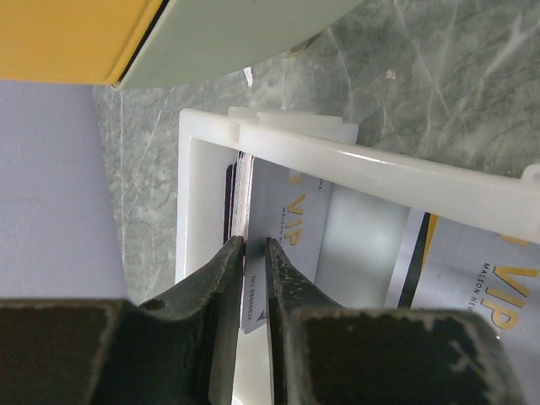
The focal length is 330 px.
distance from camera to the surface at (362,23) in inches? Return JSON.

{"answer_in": 6.1}

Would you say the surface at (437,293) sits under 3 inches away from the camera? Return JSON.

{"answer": false}

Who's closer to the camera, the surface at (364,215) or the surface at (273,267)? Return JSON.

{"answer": "surface at (273,267)"}

